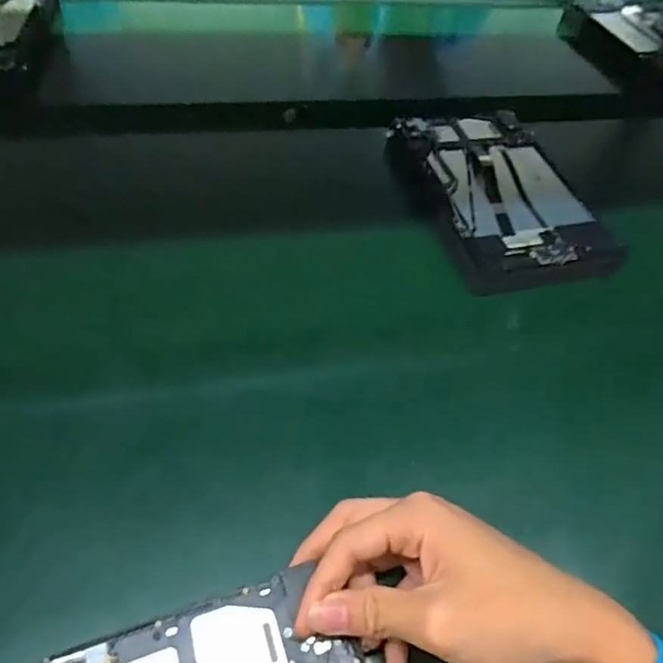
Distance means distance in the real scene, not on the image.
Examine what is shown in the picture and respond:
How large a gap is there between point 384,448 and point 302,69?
3.580 ft

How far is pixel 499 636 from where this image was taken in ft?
0.823

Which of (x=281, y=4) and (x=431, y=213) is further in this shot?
(x=281, y=4)

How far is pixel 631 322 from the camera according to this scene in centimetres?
46.8

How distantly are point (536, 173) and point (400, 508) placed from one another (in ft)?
1.351

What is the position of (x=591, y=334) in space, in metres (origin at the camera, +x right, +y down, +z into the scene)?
(0.219, 0.003, 0.459)

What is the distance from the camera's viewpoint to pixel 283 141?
632mm

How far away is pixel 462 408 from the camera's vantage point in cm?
40.5

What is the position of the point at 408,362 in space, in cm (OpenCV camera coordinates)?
(6.0, 2.4, 42.3)

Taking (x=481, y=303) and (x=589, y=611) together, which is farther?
(x=481, y=303)

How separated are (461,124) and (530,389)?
1.097ft

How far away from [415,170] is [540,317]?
0.682ft

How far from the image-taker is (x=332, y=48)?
3.994 feet

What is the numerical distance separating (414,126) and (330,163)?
111 millimetres

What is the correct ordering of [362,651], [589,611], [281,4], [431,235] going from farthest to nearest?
[281,4] → [431,235] → [362,651] → [589,611]

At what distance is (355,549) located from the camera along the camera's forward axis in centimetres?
28.6

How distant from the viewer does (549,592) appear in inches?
10.38

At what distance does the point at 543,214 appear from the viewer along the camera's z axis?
20.67 inches

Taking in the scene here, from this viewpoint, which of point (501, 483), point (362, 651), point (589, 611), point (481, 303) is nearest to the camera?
point (589, 611)

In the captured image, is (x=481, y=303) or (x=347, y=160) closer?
(x=481, y=303)

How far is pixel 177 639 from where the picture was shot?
282 millimetres

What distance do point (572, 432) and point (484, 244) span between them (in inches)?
7.21

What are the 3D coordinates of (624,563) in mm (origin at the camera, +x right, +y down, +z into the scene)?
(200, 159, 373)
